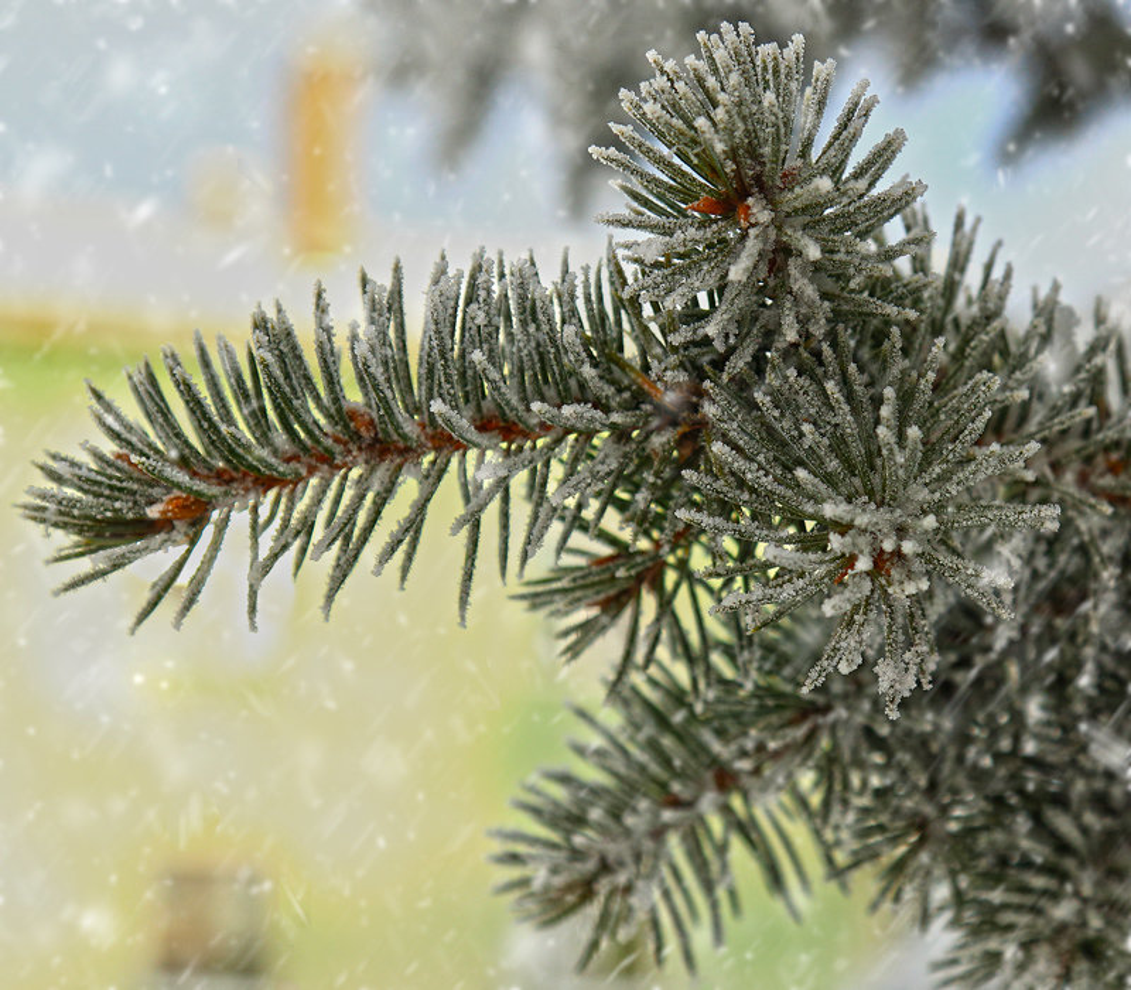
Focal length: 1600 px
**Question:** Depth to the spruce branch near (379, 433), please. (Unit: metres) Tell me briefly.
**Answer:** Looks like 0.239 meters.

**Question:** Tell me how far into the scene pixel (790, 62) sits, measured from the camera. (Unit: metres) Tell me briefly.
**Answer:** 0.217 meters.

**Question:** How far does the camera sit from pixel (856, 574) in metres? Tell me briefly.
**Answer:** I'd estimate 0.207 meters.

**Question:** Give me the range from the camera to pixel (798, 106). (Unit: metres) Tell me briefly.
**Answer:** Pixel (798, 106) sits about 0.219 meters away.

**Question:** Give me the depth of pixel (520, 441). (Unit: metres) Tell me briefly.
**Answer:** It's 0.241 meters away.

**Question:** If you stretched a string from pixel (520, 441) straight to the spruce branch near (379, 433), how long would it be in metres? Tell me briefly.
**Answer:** Approximately 0.021 meters.

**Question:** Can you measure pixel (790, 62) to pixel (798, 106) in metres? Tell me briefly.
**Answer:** I'd say 0.006 meters.

